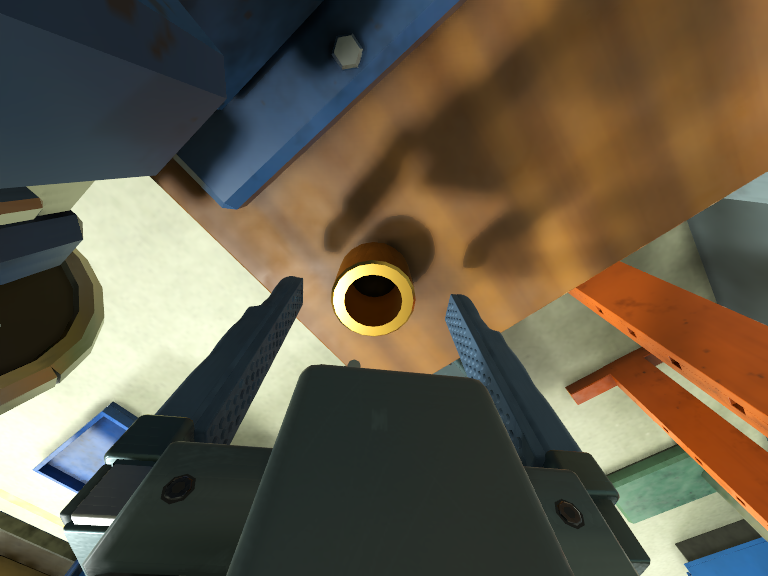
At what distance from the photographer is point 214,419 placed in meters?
0.075

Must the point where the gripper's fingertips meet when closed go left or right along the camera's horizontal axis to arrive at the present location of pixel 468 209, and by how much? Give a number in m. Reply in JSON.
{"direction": "right", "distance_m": 0.057}

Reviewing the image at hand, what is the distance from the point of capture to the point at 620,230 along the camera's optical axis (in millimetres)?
194

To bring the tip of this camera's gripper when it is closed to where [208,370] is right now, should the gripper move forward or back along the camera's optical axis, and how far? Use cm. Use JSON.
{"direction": "back", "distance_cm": 8.0}

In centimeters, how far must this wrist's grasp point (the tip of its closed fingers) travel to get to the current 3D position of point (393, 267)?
2.1

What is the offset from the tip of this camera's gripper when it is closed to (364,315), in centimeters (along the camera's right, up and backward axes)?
(-0.8, -1.1, -1.6)

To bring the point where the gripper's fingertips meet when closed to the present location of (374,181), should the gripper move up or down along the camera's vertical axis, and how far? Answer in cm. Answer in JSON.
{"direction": "up", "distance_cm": 7.0}

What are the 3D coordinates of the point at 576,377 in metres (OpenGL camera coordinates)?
(0.857, -0.398, -1.335)

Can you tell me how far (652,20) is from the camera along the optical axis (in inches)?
5.95

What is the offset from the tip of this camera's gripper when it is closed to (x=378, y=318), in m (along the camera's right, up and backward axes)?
(0.001, -0.012, -0.014)

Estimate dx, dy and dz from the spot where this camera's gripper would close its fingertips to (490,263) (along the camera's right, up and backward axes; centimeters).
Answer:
(7.6, 2.3, -3.4)

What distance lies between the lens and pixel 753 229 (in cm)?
86.0

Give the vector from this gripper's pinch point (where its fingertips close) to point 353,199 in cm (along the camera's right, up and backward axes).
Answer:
(-1.4, 6.1, -1.6)

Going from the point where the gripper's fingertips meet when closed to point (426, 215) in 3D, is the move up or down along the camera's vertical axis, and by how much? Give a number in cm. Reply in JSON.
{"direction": "up", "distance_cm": 5.2}

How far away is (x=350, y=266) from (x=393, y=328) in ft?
0.147

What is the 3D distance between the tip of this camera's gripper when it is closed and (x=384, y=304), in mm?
30

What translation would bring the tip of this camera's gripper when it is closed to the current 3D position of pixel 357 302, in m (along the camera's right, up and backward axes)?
(-0.013, -0.003, -0.025)

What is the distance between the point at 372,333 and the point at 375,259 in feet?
0.147

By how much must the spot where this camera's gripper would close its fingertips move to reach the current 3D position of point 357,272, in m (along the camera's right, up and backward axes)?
(-0.010, 0.015, 0.008)

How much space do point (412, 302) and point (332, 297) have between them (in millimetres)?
45
